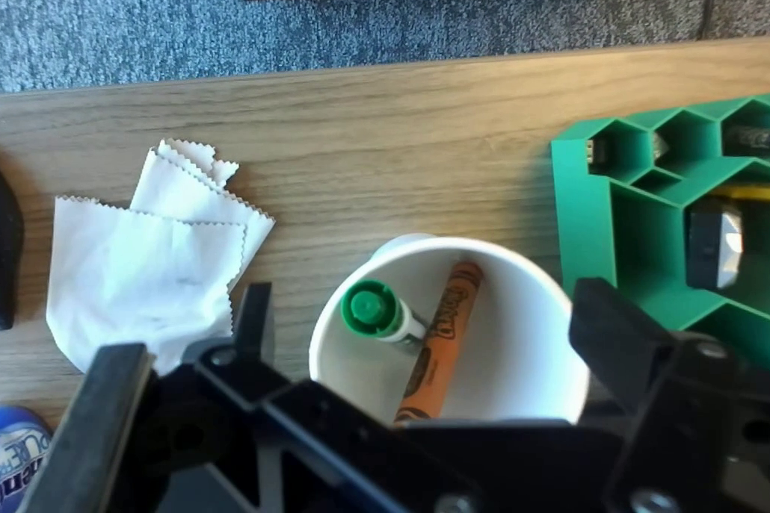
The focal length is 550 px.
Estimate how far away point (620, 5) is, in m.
0.937
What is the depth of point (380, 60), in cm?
98.3
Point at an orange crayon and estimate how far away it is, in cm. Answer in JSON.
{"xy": [442, 340], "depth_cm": 22.3}
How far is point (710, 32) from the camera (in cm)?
93.2
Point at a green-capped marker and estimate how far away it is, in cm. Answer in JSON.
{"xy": [368, 309], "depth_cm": 16.9}
